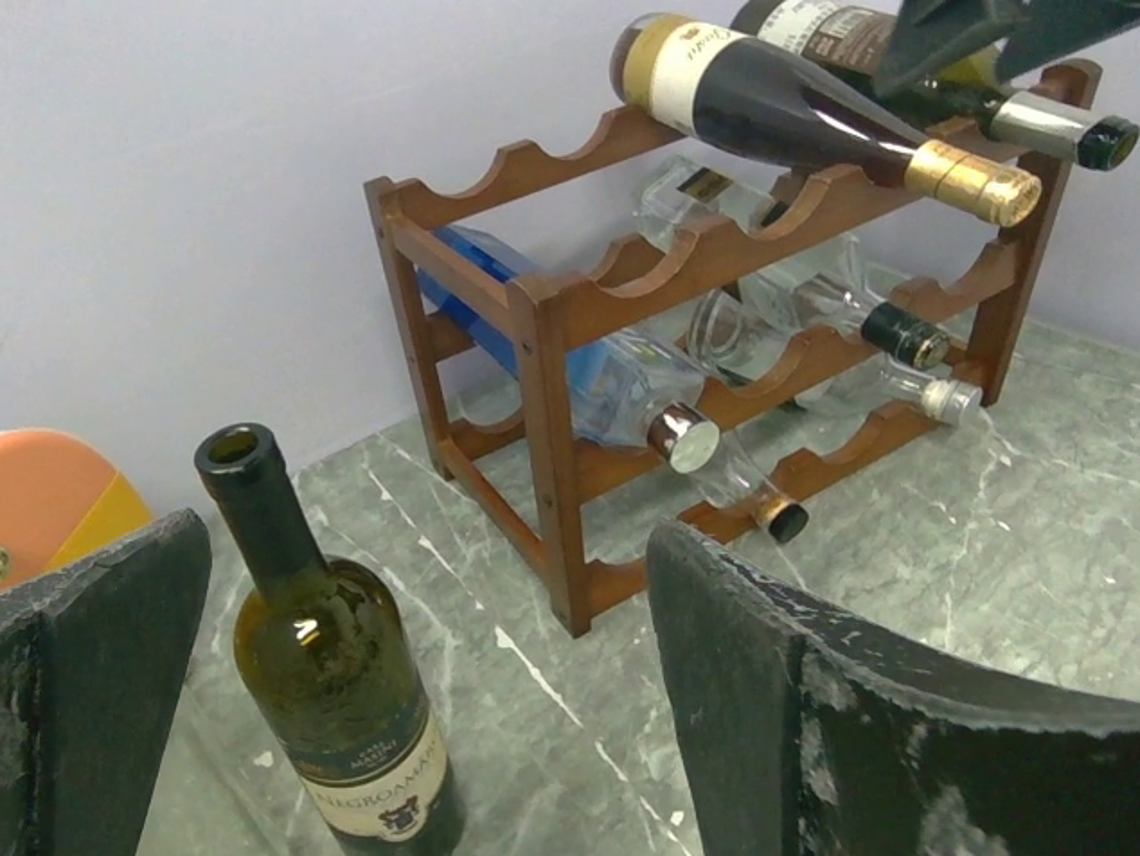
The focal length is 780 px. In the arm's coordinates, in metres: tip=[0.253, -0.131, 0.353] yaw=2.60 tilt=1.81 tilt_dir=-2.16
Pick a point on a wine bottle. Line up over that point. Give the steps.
Wine bottle: pixel (328, 669)
Where the gripper would land: below the image
Gap right in the image ≈ -0.071 m
Gap up in the image ≈ 0.087 m
Image right, in the arm's axes = (cos(yaw), sin(yaw)) = (cos(2.60), sin(2.60)) = (-0.857, 0.516)
Image up, in the arm's axes = (-sin(yaw), cos(yaw)) = (-0.516, -0.857)
Move = gap right × image right + gap up × image up = -0.071 × (-0.857, 0.516) + 0.087 × (-0.516, -0.857) = (0.016, -0.111) m
Goal = tip + move = (0.253, -0.131) + (0.016, -0.111) = (0.269, -0.242) m
Length of the move = √(0.016² + (-0.111)²) = 0.112 m
Lined up to begin with (within 0.02 m)? 0.112 ≥ 0.02, so no
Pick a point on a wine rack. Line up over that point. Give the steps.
Wine rack: pixel (556, 313)
Where the gripper would land: below the image
Gap right in the image ≈ 0.042 m
Gap up in the image ≈ 0.239 m
Image right, in the arm's axes = (cos(yaw), sin(yaw)) = (cos(2.60), sin(2.60)) = (-0.857, 0.516)
Image up, in the arm's axes = (-sin(yaw), cos(yaw)) = (-0.516, -0.857)
Move = gap right × image right + gap up × image up = 0.042 × (-0.857, 0.516) + 0.239 × (-0.516, -0.857) = (-0.159, -0.183) m
Goal = tip + move = (0.253, -0.131) + (-0.159, -0.183) = (0.094, -0.314) m
Length of the move = √((-0.159)² + (-0.183)²) = 0.242 m
Lined up to begin with (within 0.02 m)? 0.242 ≥ 0.02, so no
